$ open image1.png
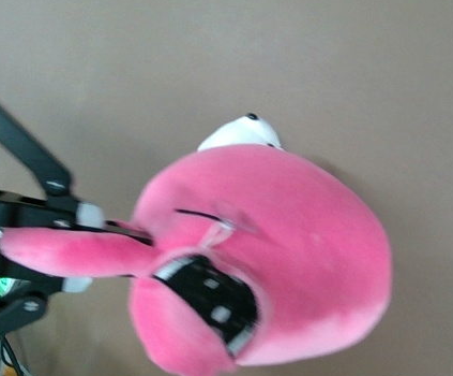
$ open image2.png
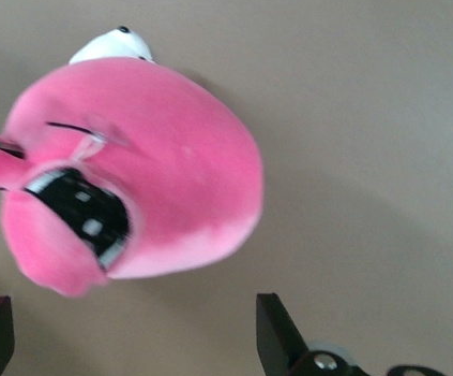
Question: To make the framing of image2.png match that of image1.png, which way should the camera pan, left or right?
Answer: left

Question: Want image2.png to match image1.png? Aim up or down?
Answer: up

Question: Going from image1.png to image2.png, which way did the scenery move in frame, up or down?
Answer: up

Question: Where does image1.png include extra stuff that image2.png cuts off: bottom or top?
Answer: top

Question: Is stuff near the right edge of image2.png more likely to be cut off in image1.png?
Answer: yes

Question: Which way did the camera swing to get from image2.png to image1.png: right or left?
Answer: left

